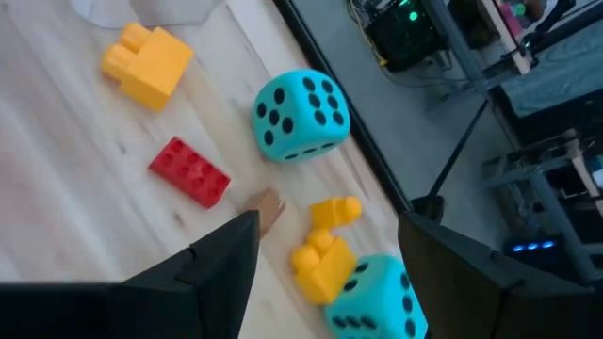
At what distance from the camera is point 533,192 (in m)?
3.208

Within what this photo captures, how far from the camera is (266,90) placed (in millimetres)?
332

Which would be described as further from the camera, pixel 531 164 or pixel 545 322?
pixel 531 164

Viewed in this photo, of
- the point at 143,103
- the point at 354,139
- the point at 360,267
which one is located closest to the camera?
the point at 143,103

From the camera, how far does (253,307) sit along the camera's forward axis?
0.284 metres

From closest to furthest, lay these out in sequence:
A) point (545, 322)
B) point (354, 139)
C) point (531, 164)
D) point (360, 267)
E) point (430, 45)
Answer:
point (545, 322)
point (360, 267)
point (354, 139)
point (430, 45)
point (531, 164)

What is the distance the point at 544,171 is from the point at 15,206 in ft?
11.906

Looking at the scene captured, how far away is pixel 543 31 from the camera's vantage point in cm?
252.7

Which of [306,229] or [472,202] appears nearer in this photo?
[306,229]

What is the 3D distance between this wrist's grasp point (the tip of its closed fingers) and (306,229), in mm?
254

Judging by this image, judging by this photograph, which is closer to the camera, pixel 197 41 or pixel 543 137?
pixel 197 41

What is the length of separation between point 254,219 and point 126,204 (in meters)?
0.193

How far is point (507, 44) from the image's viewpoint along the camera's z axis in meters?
2.294

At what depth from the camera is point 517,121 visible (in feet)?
14.233

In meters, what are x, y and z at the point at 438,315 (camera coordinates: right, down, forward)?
(0.036, 0.039, 0.081)

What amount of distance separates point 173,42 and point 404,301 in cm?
33.5

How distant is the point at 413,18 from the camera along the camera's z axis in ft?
8.415

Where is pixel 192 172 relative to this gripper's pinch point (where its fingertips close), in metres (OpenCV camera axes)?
(-0.105, -0.016, 0.158)

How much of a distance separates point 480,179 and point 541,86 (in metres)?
1.786

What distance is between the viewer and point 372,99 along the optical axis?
2437mm

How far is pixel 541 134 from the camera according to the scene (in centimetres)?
406.1

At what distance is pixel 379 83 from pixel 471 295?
2.723m

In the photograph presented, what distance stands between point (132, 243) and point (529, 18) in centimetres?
333.7

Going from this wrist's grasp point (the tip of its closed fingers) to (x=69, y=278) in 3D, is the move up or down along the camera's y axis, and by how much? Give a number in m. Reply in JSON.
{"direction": "down", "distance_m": 0.055}

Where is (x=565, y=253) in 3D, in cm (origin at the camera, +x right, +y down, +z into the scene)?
(246.1, 77.5, 282.0)

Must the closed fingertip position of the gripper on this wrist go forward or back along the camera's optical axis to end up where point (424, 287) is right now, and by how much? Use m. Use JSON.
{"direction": "back", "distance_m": 0.021}

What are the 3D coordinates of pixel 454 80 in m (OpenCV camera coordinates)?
(1.619, -0.950, 3.212)
